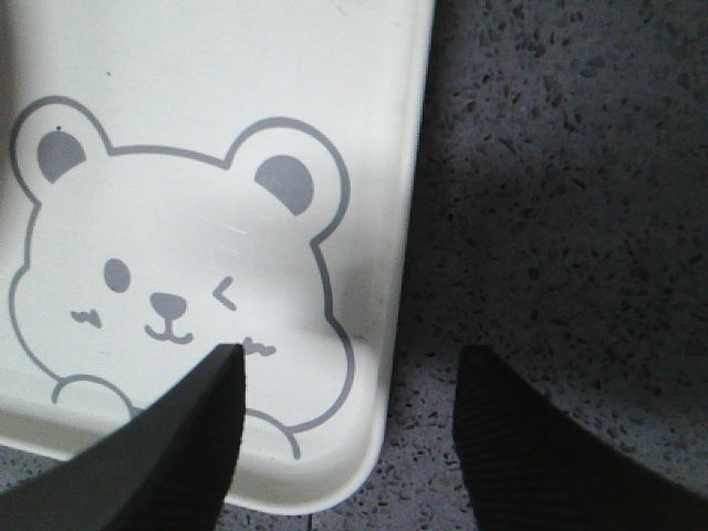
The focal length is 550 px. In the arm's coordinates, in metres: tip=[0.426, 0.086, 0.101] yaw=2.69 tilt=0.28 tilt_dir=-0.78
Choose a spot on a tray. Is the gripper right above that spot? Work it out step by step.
Tray: pixel (207, 163)
Spot straight below the gripper: (379, 336)
Gap right in the image: about -0.053 m
Gap up in the image: about 0.042 m
Image right, in the arm's axes = (cos(yaw), sin(yaw)) = (cos(2.69), sin(2.69)) = (-0.900, 0.436)
Image up, in the arm's axes = (-sin(yaw), cos(yaw)) = (-0.436, -0.900)
Move = gap right * image right + gap up * image up = -0.053 * (-0.900, 0.436) + 0.042 * (-0.436, -0.900) = (0.029, -0.061) m
Goal = tip + move = (0.426, 0.086) + (0.029, -0.061) = (0.455, 0.025) m
Length of the move = sqrt(0.029^2 + (-0.061)^2) = 0.068 m
Lined up (within 0.02 m)? 0.068 >= 0.02, so no
